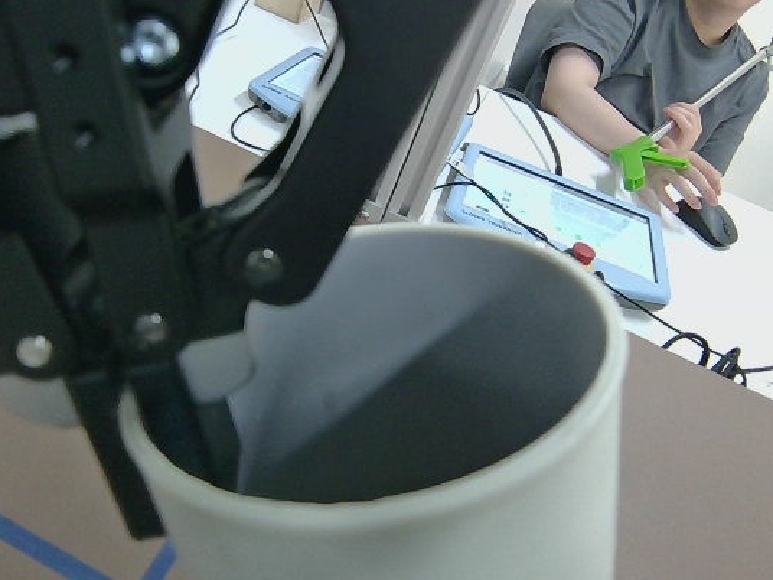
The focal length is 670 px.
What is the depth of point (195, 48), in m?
0.089
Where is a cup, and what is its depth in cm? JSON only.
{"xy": [426, 414], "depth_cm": 15.5}
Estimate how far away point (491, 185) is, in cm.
91.3
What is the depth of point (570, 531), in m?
0.095
